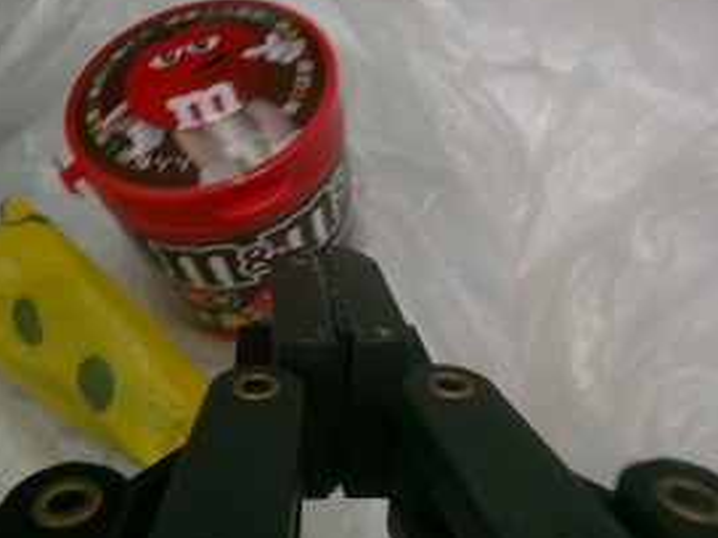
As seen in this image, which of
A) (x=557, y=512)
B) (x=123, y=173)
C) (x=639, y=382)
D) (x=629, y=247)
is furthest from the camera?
(x=629, y=247)

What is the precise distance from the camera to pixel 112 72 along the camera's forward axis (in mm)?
130

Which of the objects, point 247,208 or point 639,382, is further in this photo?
point 639,382

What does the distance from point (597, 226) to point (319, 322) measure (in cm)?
13.8

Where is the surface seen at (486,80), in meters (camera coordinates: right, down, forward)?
(0.047, -0.071, 0.227)

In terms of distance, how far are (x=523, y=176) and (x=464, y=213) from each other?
0.091ft

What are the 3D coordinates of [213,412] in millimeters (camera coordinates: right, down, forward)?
(-17, 16, 64)

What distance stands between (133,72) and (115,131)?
0.018 m

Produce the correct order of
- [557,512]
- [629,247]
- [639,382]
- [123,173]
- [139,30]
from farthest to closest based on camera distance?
[629,247], [639,382], [139,30], [123,173], [557,512]

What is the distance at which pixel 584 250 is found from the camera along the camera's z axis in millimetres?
186

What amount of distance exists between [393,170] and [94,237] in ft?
0.347

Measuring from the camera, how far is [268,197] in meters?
0.119

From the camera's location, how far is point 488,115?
0.712 feet

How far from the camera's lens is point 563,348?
0.166m

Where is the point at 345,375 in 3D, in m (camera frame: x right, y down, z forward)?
(-0.002, 0.015, 0.079)

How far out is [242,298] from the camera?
14.8 centimetres

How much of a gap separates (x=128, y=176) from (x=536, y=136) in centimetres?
14.9

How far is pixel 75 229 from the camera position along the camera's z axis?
191mm

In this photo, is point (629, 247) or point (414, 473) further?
point (629, 247)

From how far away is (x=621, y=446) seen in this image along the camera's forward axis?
6.07 inches

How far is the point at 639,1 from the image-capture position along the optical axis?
248mm

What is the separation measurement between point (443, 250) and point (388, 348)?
108mm

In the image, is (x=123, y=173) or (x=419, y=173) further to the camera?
(x=419, y=173)
